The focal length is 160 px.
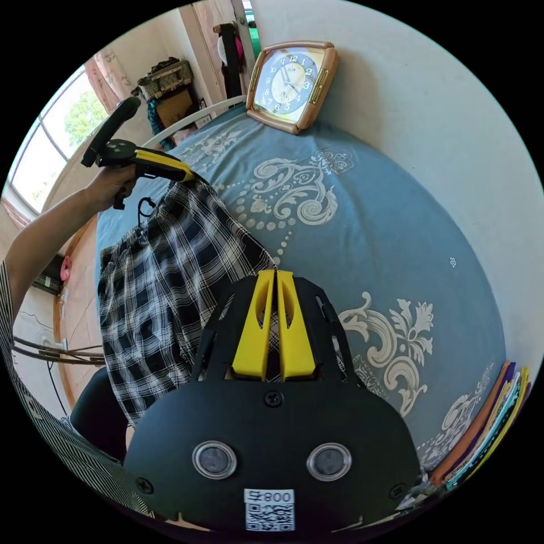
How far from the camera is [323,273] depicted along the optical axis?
0.941 feet

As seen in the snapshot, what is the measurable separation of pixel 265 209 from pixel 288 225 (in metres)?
0.07

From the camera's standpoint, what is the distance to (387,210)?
0.31m

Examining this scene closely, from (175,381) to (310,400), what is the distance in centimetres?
32.6

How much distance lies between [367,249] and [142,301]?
51.5cm

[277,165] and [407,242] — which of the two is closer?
[407,242]

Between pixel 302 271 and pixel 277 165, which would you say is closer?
pixel 302 271

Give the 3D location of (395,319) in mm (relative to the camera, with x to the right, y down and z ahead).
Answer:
(227, 76, 243)

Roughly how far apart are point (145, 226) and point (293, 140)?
54.0cm

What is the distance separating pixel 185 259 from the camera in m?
0.33

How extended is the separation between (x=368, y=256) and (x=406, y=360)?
0.22m

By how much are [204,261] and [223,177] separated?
27.3 centimetres

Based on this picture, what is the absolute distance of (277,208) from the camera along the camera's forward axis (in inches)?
13.41

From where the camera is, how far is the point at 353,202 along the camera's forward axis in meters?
0.32

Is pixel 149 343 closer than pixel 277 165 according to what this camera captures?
Yes

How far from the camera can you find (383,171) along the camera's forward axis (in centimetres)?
34.3

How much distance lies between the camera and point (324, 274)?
0.29 metres

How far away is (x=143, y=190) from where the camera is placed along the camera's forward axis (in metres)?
0.46

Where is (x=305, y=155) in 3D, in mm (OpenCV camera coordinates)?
(92, -366, 389)

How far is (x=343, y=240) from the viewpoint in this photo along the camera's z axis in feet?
0.98

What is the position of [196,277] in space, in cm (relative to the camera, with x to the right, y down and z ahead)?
(-16.2, -0.2, 31.3)
